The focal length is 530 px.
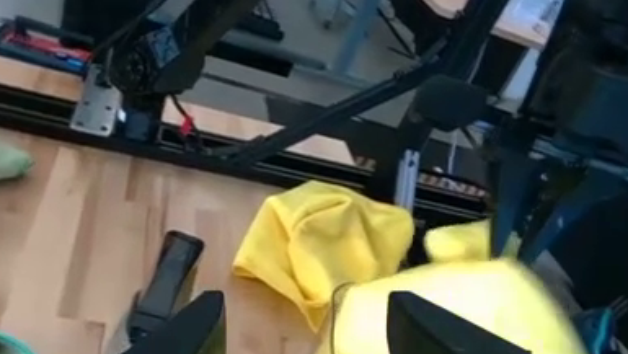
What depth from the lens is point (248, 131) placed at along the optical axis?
0.839 m

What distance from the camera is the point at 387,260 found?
2.302ft

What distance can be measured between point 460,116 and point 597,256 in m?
2.511

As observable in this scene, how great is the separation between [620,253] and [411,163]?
2083 mm

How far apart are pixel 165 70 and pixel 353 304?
1.156ft

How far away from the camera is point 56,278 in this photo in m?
0.482

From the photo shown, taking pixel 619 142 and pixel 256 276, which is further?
pixel 256 276

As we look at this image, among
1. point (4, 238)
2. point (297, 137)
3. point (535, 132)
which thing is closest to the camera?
point (535, 132)

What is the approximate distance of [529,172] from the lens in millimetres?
350

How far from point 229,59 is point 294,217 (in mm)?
483

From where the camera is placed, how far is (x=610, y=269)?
2.453 m

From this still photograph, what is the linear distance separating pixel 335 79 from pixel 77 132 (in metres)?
2.931

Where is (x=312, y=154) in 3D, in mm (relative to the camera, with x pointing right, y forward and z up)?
(-5, 861, 35)

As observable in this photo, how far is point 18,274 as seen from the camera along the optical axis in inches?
18.41

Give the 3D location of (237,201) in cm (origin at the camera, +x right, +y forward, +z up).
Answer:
(-10.3, 69.7, -3.3)

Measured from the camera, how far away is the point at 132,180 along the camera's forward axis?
25.49 inches

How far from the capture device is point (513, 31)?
2059 millimetres

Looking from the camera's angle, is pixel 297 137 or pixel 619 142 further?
pixel 297 137

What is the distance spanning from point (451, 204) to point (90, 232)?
57.3 cm

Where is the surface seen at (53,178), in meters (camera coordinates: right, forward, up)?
(-0.306, 0.593, -0.001)

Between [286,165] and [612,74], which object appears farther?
[286,165]

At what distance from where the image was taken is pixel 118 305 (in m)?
0.486

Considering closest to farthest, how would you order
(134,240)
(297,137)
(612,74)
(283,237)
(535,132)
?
(612,74) < (535,132) < (134,240) < (283,237) < (297,137)
